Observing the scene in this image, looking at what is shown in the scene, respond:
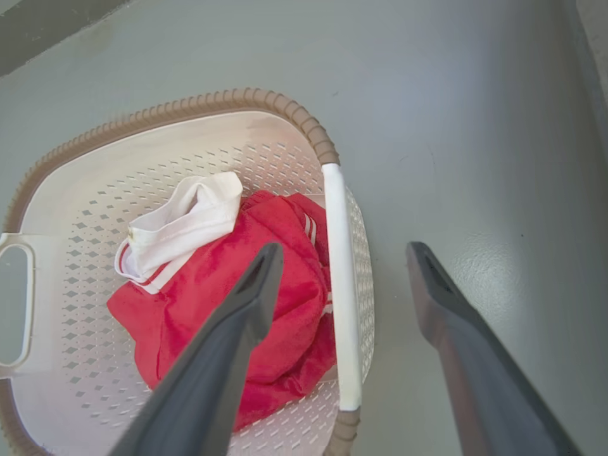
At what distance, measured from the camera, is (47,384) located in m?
0.203

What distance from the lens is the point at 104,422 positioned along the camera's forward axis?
0.674ft

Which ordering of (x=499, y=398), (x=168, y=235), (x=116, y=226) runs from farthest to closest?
1. (x=116, y=226)
2. (x=168, y=235)
3. (x=499, y=398)

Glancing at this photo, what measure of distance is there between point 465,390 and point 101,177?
0.223 meters

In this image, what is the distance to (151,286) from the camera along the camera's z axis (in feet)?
0.594

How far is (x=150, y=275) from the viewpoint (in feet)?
0.583

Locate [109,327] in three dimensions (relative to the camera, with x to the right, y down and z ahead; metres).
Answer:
(-0.143, 0.074, 0.240)

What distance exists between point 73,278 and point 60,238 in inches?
1.19

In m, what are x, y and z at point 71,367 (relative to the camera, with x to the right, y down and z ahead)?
(-0.156, 0.094, 0.217)

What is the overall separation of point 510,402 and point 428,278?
0.120ft

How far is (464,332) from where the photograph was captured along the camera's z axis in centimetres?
6.5

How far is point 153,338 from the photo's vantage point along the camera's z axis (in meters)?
0.191

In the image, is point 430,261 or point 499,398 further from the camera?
point 430,261

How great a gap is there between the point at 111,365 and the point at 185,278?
0.387ft

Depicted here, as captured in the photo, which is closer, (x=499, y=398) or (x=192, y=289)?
(x=499, y=398)

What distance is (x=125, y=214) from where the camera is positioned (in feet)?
0.744

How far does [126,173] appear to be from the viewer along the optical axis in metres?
0.203
